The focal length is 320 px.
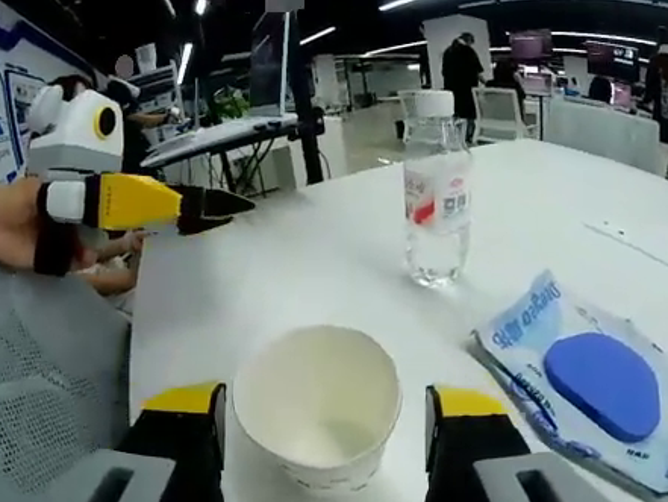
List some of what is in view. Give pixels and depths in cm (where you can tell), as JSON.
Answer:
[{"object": "counter", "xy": [308, 258], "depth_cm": 37.6}, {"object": "cup", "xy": [317, 405]}]

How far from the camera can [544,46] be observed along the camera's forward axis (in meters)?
2.25

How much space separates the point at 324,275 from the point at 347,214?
163 mm

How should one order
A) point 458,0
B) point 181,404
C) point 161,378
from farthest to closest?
point 458,0
point 161,378
point 181,404

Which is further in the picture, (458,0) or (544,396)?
(458,0)

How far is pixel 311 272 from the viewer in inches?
13.70

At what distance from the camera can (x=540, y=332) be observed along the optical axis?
20.4 centimetres

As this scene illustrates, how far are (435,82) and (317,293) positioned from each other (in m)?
5.50

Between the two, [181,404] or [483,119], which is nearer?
[181,404]

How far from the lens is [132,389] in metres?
0.21

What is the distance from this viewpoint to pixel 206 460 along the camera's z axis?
6.6 cm

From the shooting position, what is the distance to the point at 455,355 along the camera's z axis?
0.22m

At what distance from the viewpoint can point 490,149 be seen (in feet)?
2.61

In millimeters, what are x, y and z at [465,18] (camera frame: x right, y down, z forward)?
(2217, -3800, 3906)

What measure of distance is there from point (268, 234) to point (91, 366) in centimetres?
30.2

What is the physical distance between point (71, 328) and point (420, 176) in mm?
324

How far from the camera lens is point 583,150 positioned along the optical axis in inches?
31.57

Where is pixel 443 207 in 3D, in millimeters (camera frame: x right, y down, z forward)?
(89, -35, 247)
